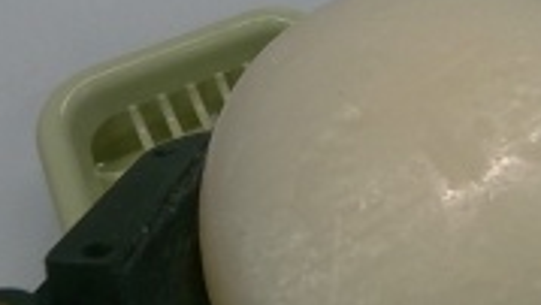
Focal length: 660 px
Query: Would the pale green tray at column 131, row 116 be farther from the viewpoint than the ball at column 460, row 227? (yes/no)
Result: yes
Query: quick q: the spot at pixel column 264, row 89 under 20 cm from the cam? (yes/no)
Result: yes
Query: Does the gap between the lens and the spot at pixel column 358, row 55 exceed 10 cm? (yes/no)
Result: no
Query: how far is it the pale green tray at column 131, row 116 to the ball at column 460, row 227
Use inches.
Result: 5.7 in
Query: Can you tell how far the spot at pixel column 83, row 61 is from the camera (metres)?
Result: 0.232 m
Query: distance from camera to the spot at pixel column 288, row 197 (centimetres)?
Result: 7.5 cm
